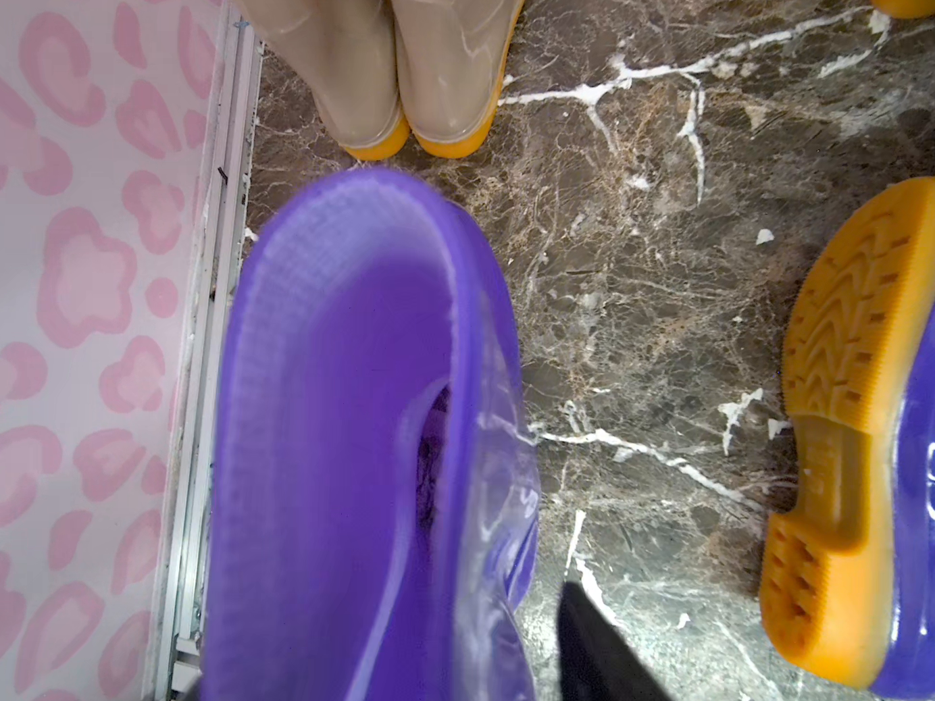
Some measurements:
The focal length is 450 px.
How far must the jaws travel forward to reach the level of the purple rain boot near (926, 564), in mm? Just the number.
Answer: 79
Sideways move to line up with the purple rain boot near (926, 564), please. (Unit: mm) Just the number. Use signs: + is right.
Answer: 228
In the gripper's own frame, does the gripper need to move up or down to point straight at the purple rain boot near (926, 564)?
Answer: down
